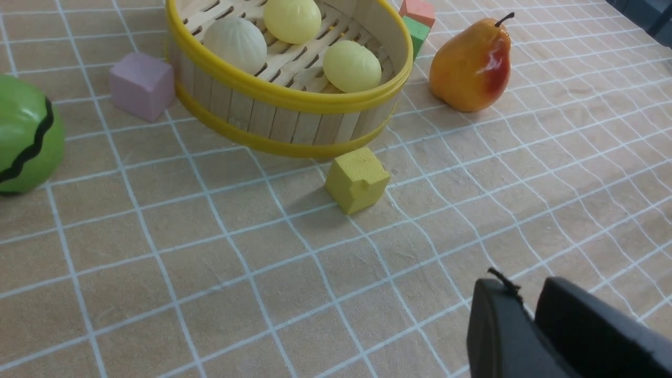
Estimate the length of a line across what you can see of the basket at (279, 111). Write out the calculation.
Real size: about 19.3 cm
Opposite edges: (176, 79), (406, 79)
Apparent size = 406 - 176 = 230 px
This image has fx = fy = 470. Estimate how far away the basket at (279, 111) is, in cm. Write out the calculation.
Depth = focal length * real size / apparent size = 470 * 19.3 / 230 = 39.4 cm
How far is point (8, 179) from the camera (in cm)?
27.3
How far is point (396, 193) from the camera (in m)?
0.41
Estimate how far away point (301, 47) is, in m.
0.46
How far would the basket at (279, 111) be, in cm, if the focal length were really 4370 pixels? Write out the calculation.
Depth = focal length * real size / apparent size = 4370 * 19.3 / 230 = 366.7 cm
